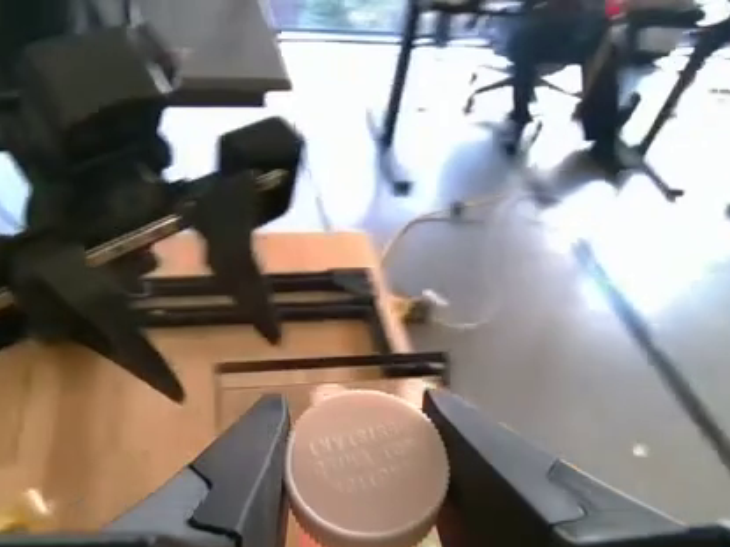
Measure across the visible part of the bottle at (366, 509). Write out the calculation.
Actual span: about 2.1 cm
Endpoints: (292, 509), (438, 509)
Apparent span = 438 - 292 = 146 px
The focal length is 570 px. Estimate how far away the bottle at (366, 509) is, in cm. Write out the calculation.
Distance from the camera = focal length * actual span / apparent span = 570 * 2.1 / 146 = 8.2 cm
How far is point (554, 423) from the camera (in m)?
1.718
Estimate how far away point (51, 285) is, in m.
0.229
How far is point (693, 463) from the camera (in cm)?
166.4
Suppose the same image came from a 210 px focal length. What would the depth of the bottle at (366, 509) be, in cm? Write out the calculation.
Distance from the camera = focal length * actual span / apparent span = 210 * 2.1 / 146 = 3.0 cm
